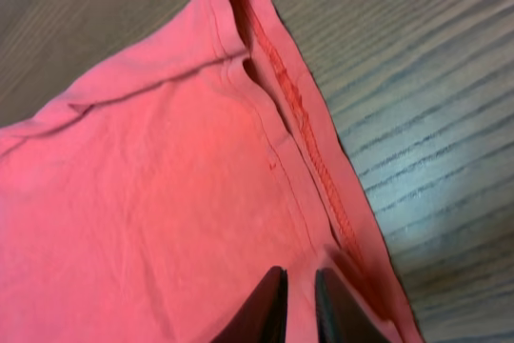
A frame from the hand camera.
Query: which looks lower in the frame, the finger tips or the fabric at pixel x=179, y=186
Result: The finger tips
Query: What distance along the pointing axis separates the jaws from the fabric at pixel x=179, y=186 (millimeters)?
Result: 103mm
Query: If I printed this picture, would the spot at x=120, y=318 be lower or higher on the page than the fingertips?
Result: Lower
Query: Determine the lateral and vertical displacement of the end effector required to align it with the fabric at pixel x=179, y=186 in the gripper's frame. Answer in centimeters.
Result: Left 7.8cm and down 2.0cm
